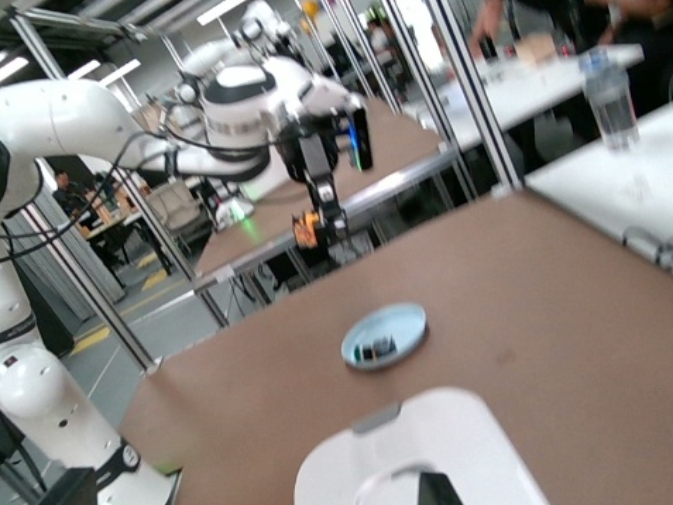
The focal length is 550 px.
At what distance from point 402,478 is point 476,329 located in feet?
1.605

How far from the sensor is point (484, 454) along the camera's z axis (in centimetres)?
53.8

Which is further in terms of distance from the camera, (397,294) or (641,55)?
(641,55)

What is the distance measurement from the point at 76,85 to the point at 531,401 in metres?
0.782

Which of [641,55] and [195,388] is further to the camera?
[641,55]

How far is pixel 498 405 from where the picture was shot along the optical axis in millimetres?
809

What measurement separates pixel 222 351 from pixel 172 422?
26.1 cm

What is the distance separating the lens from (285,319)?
4.695ft

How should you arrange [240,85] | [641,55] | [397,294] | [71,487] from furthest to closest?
[641,55]
[397,294]
[240,85]
[71,487]

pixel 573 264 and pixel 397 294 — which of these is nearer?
pixel 573 264

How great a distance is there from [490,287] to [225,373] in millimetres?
662

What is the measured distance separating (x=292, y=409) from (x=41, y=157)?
0.626m

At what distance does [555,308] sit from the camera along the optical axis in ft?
3.134

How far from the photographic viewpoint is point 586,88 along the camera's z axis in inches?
54.96

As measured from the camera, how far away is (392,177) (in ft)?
7.231

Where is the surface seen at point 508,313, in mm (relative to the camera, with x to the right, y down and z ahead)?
(309, 112, 1004)

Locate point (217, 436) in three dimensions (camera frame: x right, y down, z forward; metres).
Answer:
(-0.243, 0.377, 1.083)

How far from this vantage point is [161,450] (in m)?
1.138

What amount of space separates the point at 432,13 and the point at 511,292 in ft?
2.376

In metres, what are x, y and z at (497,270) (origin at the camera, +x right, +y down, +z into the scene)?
(0.331, 0.038, 1.156)

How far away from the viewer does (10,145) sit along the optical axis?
2.437 ft

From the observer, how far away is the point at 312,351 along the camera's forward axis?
3.970 feet

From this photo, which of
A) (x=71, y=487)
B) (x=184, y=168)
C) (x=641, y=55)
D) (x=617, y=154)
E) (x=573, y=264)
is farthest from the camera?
(x=641, y=55)
